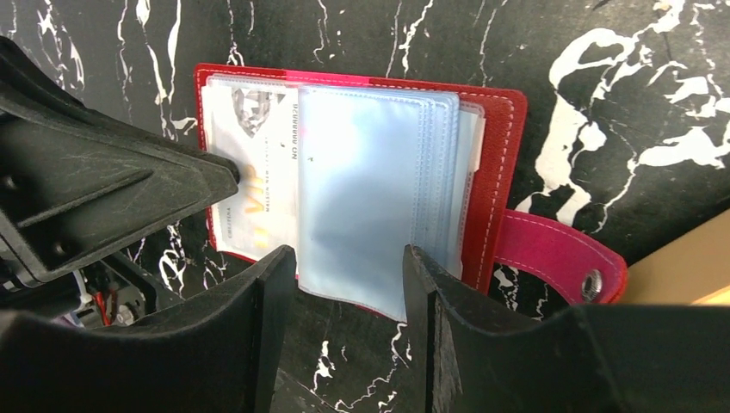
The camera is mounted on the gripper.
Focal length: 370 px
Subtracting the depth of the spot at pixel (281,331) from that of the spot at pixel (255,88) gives 4.2 centimetres.
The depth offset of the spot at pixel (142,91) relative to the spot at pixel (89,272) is -9.2 centimetres.
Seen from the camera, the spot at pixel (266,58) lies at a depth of 16.9 centimetres.
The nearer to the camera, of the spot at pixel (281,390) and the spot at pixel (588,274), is the spot at pixel (588,274).
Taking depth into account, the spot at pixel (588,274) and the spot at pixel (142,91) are 24.5 centimetres apart.
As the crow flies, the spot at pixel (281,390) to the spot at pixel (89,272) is 20.5 centimetres.
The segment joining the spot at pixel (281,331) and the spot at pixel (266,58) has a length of 11.9 centimetres.
